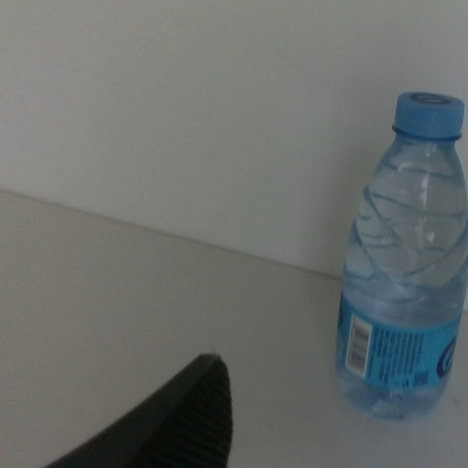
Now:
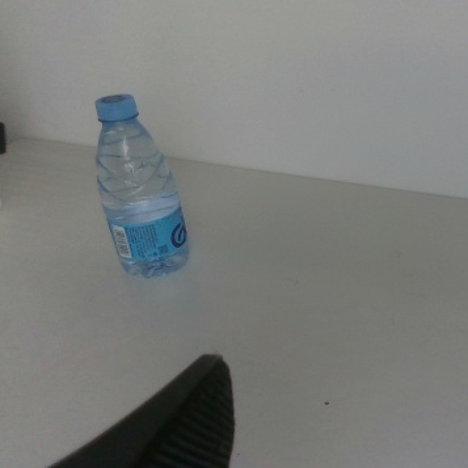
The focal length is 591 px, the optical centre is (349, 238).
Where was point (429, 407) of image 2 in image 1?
out of view
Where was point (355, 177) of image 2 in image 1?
[199, 235]
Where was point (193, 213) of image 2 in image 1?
out of view
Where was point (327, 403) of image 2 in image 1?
out of view
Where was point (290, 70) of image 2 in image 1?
[102, 59]
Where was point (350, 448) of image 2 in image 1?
out of view
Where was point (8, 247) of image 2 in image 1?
out of view
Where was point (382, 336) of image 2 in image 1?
out of view
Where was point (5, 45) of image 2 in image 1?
out of view
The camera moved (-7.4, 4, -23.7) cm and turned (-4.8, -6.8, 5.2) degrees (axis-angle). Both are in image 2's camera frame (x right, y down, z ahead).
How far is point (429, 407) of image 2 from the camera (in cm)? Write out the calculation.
Same point in image 1: out of view, so can't triangulate
Depth by eye ≈ 41.4 cm
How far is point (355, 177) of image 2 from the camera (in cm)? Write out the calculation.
Same point in image 1: (199, 235)
Lens distortion: small
With the camera's turn undone = (199, 235) rotated by (4.8, 6.8, -5.2) degrees = (270, 196)
Disparity in x = 270 - 355 = -85 px
Pixels from centre = 270 - 349 = -79 px
Depth = (focal length · move right - pixels from centre · move ahead) / disparity = (591 · (-7.4) - (-79) · (-23.7)) / (-85) = (-4373.4 - 1872.3) / (-85) = -6245.7 / (-85) = 73.5 cm
